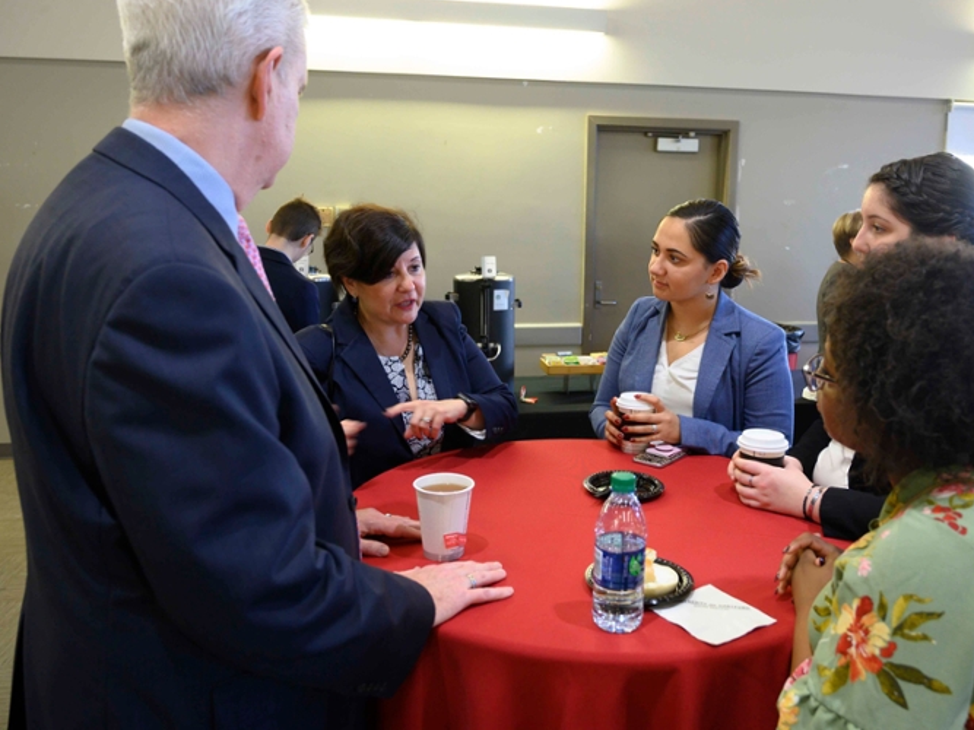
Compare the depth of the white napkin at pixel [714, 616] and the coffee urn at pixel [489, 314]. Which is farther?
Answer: The coffee urn.
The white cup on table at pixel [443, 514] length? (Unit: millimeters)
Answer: 124mm.
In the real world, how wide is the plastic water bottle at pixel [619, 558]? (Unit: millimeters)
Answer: 59mm.
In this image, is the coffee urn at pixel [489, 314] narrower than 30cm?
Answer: Yes.
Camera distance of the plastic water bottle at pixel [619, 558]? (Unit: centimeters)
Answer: 99.9cm.
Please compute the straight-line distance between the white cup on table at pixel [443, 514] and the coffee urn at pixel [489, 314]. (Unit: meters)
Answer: 2.118m.
